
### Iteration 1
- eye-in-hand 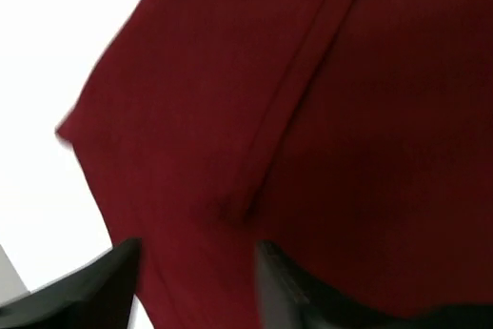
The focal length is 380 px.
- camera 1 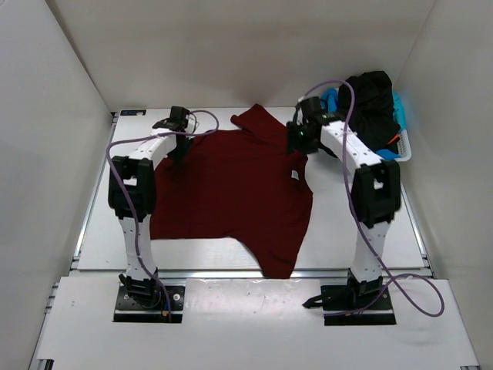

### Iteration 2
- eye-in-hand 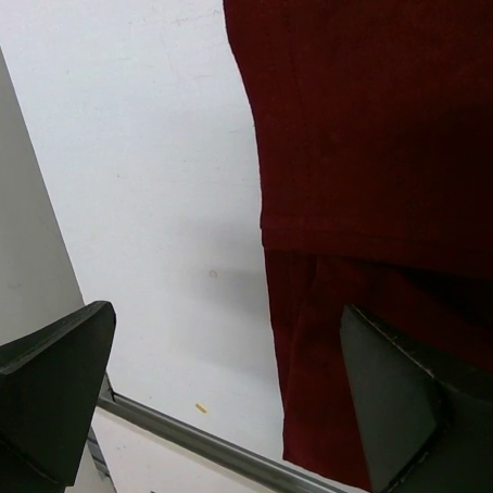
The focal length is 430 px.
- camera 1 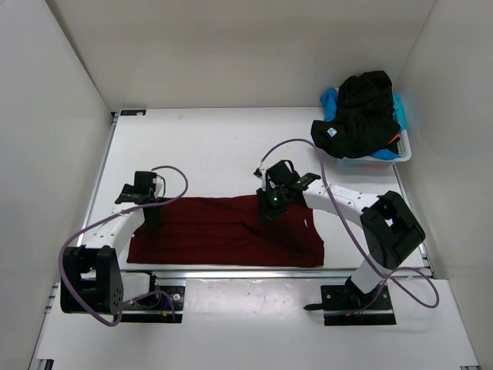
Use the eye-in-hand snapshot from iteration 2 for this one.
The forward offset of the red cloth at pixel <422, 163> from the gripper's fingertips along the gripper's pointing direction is 27 millimeters.
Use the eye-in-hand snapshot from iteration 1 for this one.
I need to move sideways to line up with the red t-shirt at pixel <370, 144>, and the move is 64 millimeters to the right.
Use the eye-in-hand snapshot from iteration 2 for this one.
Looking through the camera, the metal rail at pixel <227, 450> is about 285 millimeters away.
